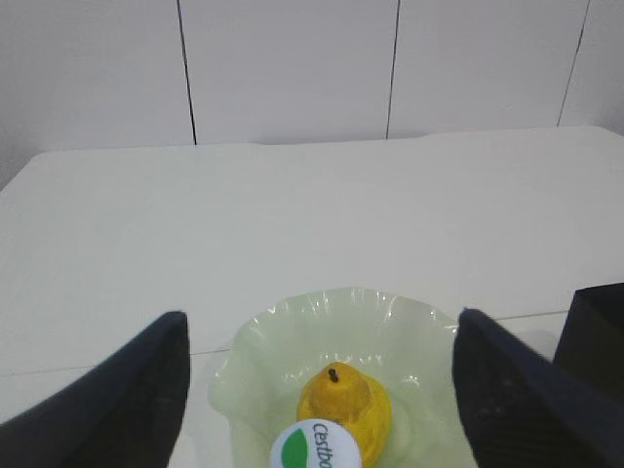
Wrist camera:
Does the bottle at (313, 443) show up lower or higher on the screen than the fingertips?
Lower.
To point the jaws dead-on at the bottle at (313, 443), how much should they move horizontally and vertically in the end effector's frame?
Left: 2 millimeters / down: 60 millimeters.
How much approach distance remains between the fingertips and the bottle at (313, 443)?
~27 millimeters.
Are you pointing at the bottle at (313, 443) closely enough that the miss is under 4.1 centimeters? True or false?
False.
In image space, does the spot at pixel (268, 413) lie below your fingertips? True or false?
True.
